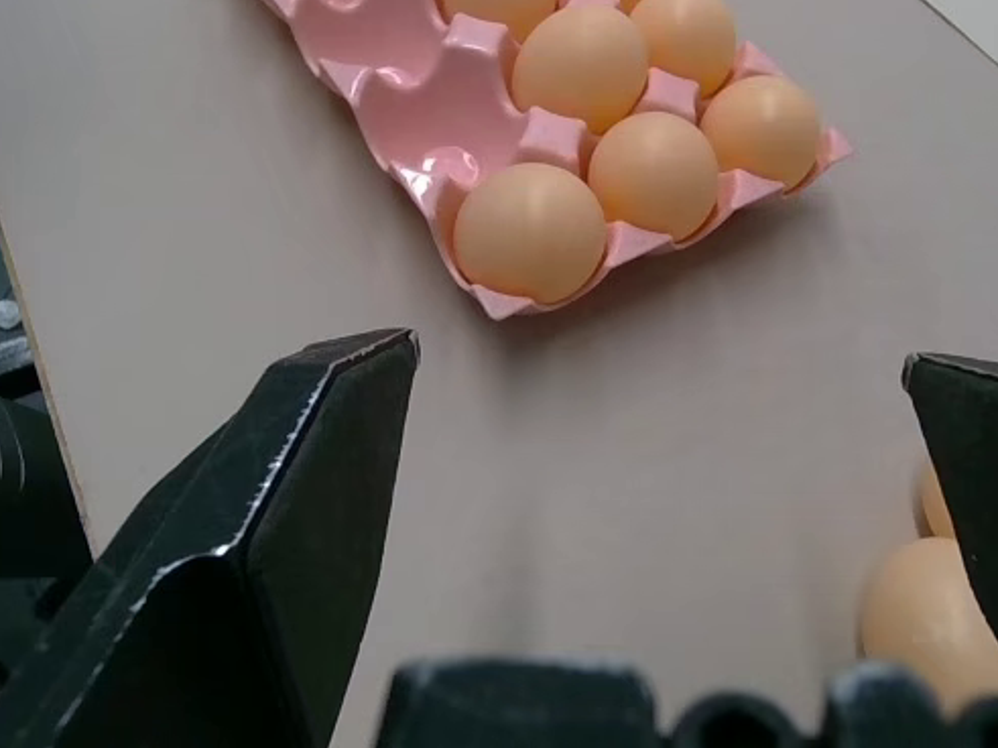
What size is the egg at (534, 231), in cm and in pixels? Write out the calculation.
True span ≈ 4.0 cm
Endpoints: (460, 211), (605, 250)
Apparent span = √((605 − 460)² + (250 − 211)²) = 150 px
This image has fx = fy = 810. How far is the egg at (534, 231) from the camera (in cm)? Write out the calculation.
Distance from the camera = focal length × true span ÷ apparent span = 810 × 4.0 ÷ 150 = 21.6 cm
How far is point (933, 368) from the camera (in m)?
0.10
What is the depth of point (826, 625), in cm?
19.1
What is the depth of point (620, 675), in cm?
5.3
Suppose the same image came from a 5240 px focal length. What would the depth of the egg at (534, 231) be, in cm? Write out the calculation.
Distance from the camera = focal length × true span ÷ apparent span = 5240 × 4.0 ÷ 150 = 139.7 cm
